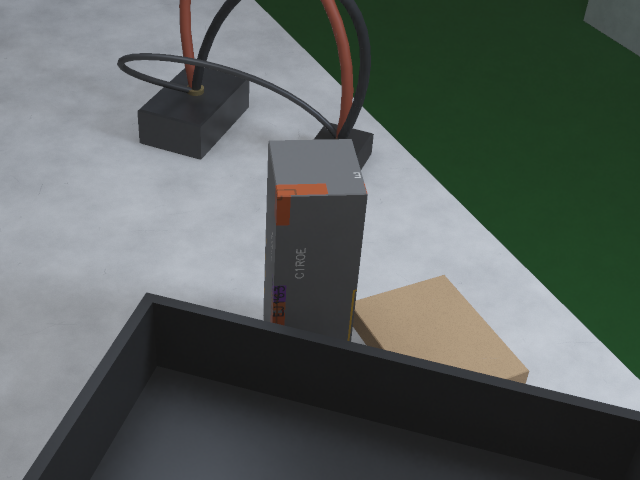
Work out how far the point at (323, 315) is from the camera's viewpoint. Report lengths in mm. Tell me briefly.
Approximately 726 millimetres.

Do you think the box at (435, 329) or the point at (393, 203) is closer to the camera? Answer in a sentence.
The closer one is the box at (435, 329).

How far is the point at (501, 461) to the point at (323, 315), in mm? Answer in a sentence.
The distance is about 179 millimetres.

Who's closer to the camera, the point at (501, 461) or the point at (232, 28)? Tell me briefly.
The point at (501, 461), I think.

